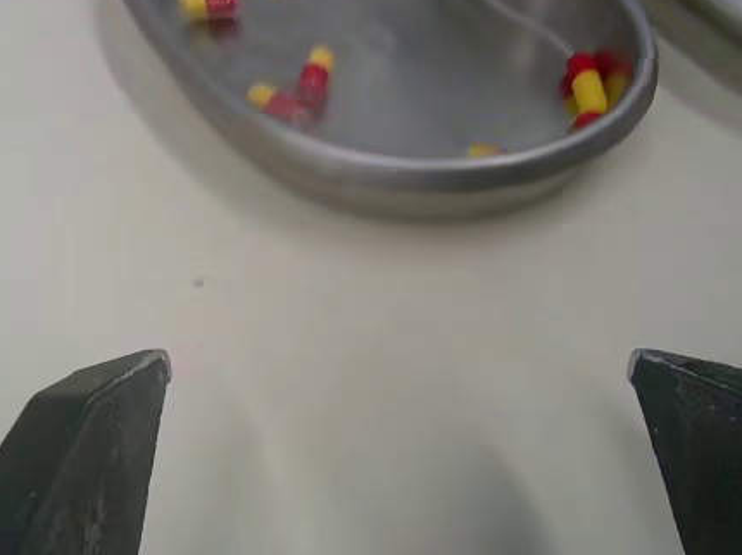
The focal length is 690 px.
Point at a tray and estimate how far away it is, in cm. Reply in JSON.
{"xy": [451, 9], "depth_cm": 19.2}
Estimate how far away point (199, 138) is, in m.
0.171
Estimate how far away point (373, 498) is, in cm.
12.5
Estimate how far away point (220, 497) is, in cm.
12.2
